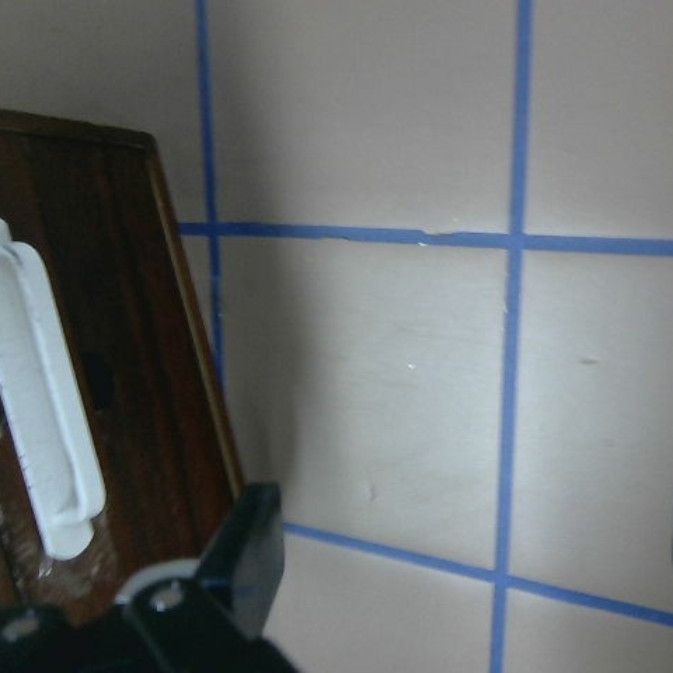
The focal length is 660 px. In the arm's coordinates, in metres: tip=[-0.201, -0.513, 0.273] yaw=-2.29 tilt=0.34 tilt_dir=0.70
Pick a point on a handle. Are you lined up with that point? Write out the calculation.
Handle: at (7, 274)
Spot straight below the gripper: (600, 332)
Gap right in the picture ≈ -0.302 m
Gap up in the picture ≈ 0.043 m
Picture right, in the arm's axes = (cos(yaw), sin(yaw)) = (cos(-2.29), sin(-2.29)) = (-0.659, -0.752)
Picture up, in the arm's axes = (-sin(yaw), cos(yaw)) = (0.752, -0.659)
Move = gap right * picture right + gap up * picture up = -0.302 * (-0.659, -0.752) + 0.043 * (0.752, -0.659) = (0.231, 0.199) m
New position = tip + move = (-0.201, -0.513) + (0.231, 0.199) = (0.030, -0.314) m
Distance to move = sqrt(0.231^2 + 0.199^2) = 0.305 m
Lined up (within 0.02 m)? 0.305 >= 0.02, so no
